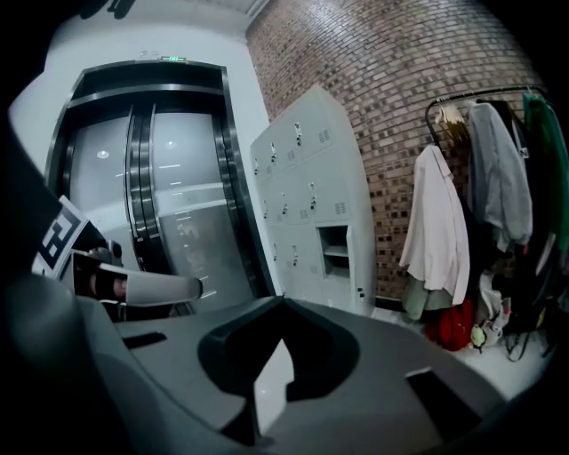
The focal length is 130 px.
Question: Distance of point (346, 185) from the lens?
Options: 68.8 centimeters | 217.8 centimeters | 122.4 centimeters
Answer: 68.8 centimeters

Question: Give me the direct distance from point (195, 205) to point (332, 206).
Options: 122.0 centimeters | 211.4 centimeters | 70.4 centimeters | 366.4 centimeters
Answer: 122.0 centimeters

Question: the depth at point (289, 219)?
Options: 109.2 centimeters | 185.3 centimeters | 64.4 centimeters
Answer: 109.2 centimeters

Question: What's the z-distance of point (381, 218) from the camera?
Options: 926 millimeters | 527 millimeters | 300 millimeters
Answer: 926 millimeters

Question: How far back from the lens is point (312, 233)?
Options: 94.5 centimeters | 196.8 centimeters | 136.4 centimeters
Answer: 94.5 centimeters

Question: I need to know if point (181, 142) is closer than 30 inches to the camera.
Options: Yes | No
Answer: No

